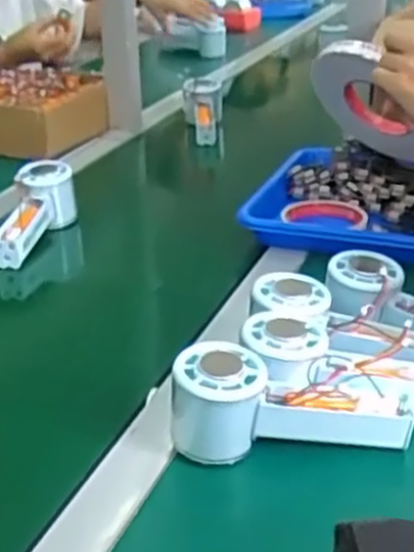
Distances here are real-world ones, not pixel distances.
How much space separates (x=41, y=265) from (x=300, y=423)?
1.487 ft

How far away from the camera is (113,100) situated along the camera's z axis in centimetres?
115.7

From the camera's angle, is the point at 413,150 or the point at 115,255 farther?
the point at 115,255

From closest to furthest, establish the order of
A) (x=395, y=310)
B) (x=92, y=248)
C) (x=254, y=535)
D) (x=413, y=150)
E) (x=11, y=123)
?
(x=254, y=535) < (x=395, y=310) < (x=413, y=150) < (x=11, y=123) < (x=92, y=248)

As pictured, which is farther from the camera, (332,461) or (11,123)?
(11,123)

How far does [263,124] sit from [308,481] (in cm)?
151.8

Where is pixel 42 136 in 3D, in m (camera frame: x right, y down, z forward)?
(-0.211, -0.179, 1.032)

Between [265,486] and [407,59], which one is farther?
[407,59]

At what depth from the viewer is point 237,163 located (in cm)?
190.9

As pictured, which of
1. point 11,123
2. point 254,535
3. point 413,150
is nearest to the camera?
point 254,535

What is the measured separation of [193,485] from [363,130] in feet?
1.64

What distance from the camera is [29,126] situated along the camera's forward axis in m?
1.02

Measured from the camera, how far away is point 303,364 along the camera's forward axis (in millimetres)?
504

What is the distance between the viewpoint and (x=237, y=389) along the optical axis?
1.555 feet

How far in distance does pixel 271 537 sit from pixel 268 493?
2.7 centimetres

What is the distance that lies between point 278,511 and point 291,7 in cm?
184.7

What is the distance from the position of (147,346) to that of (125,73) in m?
0.76

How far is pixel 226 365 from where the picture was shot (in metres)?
0.49

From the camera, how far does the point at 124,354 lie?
175.6cm

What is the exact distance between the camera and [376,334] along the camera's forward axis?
566mm

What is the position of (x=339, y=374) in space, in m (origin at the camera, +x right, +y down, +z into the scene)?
(0.087, 0.064, 0.513)

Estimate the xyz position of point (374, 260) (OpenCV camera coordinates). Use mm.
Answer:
(128, -12, 606)

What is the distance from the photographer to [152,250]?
5.490 feet
